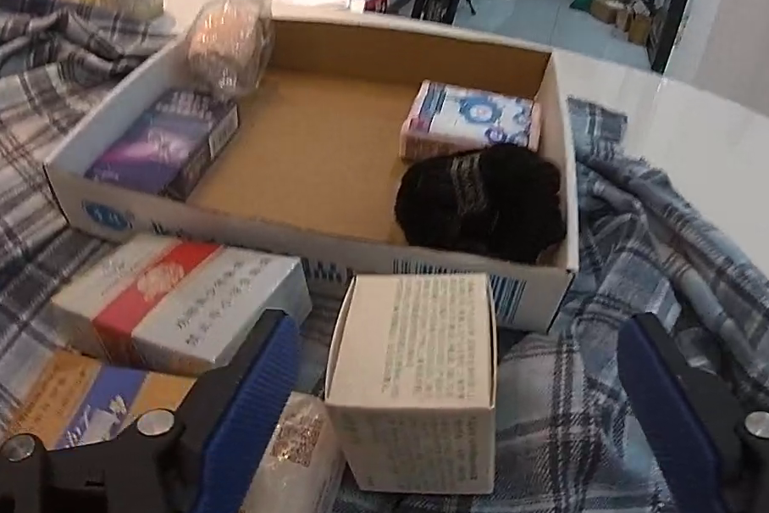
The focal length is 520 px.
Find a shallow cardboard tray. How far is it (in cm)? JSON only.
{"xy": [321, 253], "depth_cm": 18.5}
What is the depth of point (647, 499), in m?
0.14
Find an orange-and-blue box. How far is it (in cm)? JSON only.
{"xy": [91, 407], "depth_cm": 11.7}
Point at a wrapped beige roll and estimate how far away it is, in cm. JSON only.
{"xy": [226, 42], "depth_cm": 27.8}
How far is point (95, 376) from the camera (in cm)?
12.7
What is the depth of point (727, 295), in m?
0.20
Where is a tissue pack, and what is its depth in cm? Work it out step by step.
Pixel: (472, 119)
Edges: (402, 123), (541, 109)
Apparent size = sqrt((541 - 402)^2 + (123 - 109)^2) = 140 px
True size: about 7.9 cm
Distance = focal length * true size / apparent size = 520 * 7.9 / 140 = 29.3 cm
